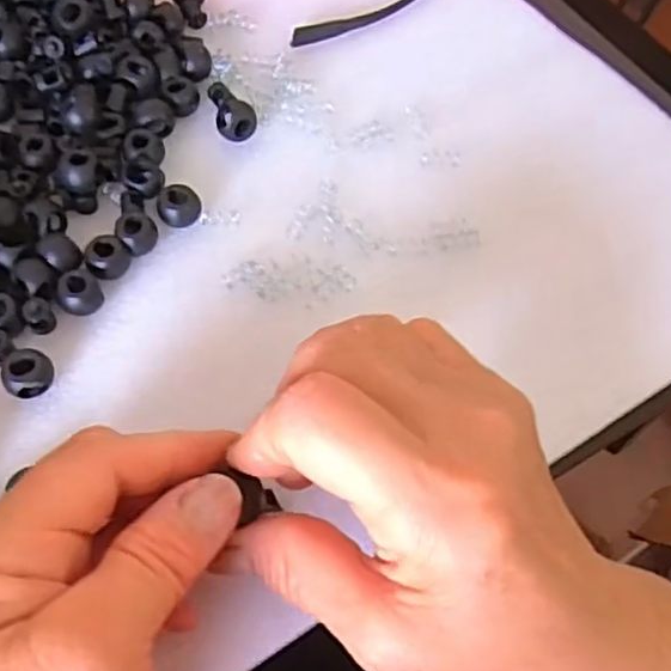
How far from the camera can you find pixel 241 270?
30.7 centimetres

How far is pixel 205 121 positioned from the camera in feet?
1.14

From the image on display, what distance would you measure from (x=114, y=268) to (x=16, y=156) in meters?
0.07

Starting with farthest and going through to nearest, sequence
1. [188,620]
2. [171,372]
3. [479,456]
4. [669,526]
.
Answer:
[669,526], [171,372], [188,620], [479,456]

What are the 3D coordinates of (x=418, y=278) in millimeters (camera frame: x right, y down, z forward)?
(33, -23, 310)

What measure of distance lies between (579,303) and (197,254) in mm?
153

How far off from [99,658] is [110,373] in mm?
135

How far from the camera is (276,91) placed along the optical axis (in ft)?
1.17

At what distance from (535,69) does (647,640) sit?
9.96 inches

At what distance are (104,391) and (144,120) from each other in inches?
4.91

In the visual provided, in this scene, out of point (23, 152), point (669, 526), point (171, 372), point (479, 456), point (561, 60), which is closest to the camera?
point (479, 456)

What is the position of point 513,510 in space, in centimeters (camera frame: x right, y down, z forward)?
(4.3, 4.2, 18.5)

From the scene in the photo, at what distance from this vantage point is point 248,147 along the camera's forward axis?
0.34 m

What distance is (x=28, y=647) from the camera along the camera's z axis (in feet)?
0.55

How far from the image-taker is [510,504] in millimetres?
185

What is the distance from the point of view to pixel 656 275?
0.31 meters

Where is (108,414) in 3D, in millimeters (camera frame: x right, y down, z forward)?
(-83, 29, 281)

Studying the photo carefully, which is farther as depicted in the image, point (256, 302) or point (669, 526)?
point (669, 526)

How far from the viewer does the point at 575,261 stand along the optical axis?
0.31 meters

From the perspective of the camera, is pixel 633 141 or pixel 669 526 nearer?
pixel 633 141

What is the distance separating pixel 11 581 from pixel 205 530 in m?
0.05

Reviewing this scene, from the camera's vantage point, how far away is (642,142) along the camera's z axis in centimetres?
33.5
